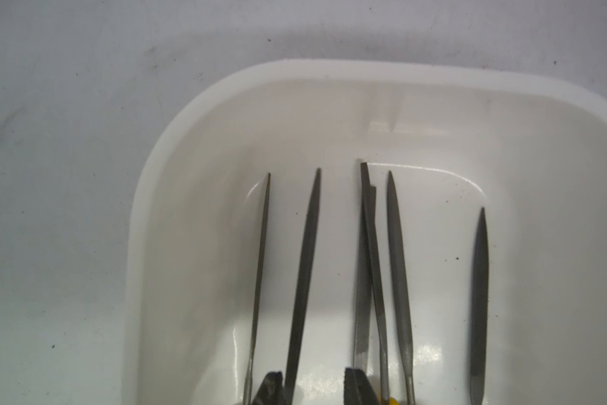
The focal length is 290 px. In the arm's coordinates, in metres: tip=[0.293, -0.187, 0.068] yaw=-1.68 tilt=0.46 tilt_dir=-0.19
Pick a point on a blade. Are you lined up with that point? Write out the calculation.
Blade: at (309, 241)
Going straight down, the gripper lands at: (302, 320)
Gap right in the image: about 0.004 m
Gap up in the image: about 0.038 m
Image right, in the arm's axes = (cos(yaw), sin(yaw)) = (cos(-1.68), sin(-1.68)) = (-0.109, -0.994)
Image up, in the arm's axes = (-sin(yaw), cos(yaw)) = (0.994, -0.109)
Move = gap right * image right + gap up * image up = 0.004 * (-0.109, -0.994) + 0.038 * (0.994, -0.109) = (0.037, -0.008) m
New position = tip + move = (0.293, -0.187) + (0.037, -0.008) = (0.330, -0.195) m
Length of the move = sqrt(0.037^2 + (-0.008)^2) = 0.038 m
Lined up (within 0.02 m)? 0.038 >= 0.02, so no
